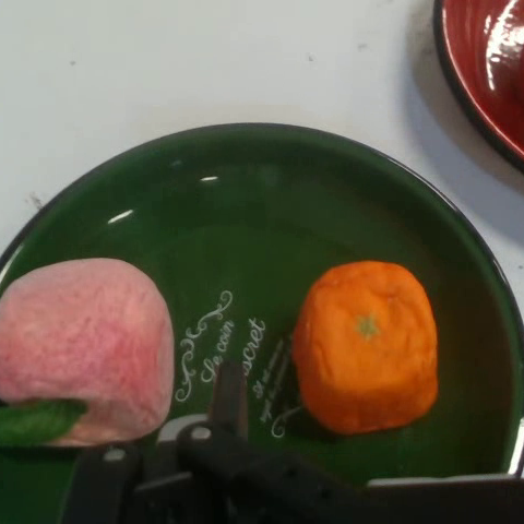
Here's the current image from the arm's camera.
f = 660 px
Can you measure the orange @ x=366, y=345 to the peach @ x=80, y=347?
[1] 102 mm
[2] 66 mm
[1] 102 mm
How broad is the orange?
[1] 57 mm
[2] 28 mm
[1] 57 mm
Which one's nearer, the orange or the green plate?
[1] the green plate
[2] the orange
[2] the orange
depth of the peach
[1] 232 mm
[2] 145 mm
[3] 370 mm
[4] 591 mm
[1] 232 mm
